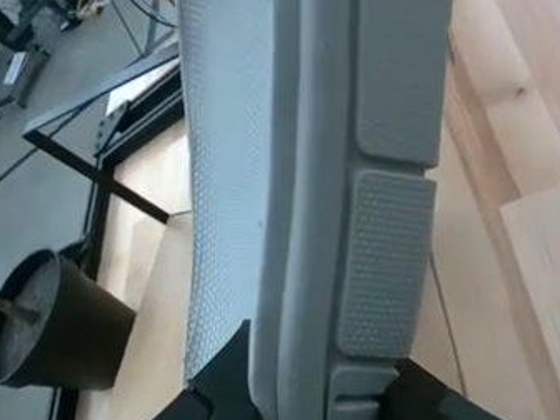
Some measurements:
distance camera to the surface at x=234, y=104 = 6.2 in.
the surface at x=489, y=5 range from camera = 15.6 in.
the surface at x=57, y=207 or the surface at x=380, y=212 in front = The surface at x=380, y=212.
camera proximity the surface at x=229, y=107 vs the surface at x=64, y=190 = The surface at x=229, y=107.
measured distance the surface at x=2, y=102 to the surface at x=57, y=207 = 65.9 in.
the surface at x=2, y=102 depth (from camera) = 153.3 in.
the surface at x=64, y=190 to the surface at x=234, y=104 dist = 110.5 in.
